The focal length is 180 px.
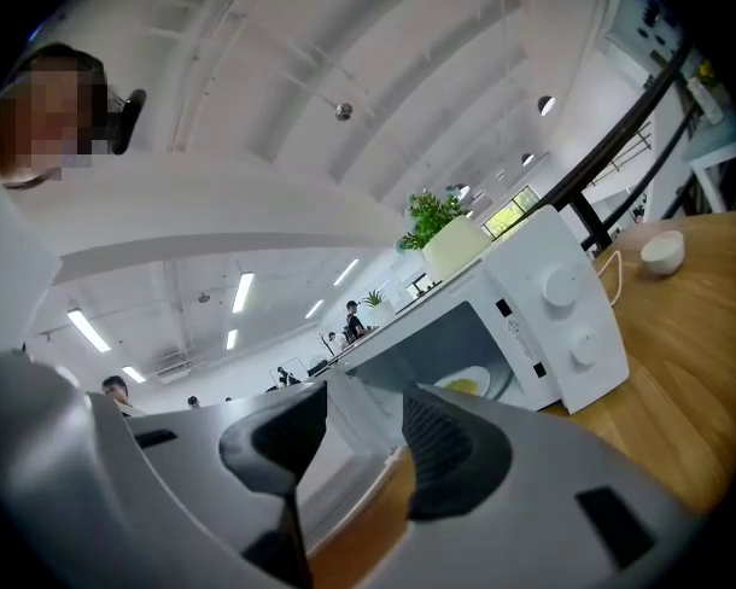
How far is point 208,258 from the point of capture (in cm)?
243.5

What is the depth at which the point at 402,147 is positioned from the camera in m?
2.84

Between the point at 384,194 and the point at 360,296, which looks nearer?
the point at 384,194

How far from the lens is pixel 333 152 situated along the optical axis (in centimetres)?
239.7

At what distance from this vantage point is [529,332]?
169 millimetres

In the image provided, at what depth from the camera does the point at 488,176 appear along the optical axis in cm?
440.0

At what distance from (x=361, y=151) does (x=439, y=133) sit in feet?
5.99

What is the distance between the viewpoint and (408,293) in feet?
17.51

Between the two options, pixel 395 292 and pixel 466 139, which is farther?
pixel 395 292

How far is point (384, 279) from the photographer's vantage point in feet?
18.28

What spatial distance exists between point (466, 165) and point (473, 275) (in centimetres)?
546.6

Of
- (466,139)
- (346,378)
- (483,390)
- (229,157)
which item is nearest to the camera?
(483,390)

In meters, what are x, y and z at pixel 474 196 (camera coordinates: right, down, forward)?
(3.137, -2.871, 4.522)

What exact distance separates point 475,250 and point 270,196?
6.695 feet

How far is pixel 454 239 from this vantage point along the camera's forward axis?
292 millimetres

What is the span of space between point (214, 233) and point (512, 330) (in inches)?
60.34

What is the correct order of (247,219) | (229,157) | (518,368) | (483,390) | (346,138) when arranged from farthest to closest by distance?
(346,138)
(229,157)
(247,219)
(483,390)
(518,368)

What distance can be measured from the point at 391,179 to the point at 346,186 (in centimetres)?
105.1

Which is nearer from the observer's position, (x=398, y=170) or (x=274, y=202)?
(x=274, y=202)

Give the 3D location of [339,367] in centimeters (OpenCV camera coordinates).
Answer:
(-5.8, 15.2, 36.1)

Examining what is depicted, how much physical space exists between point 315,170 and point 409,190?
7.481ft

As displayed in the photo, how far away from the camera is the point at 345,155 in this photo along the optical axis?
2.54 metres

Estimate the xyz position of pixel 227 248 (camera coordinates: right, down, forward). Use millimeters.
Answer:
(-1066, -354, 1151)
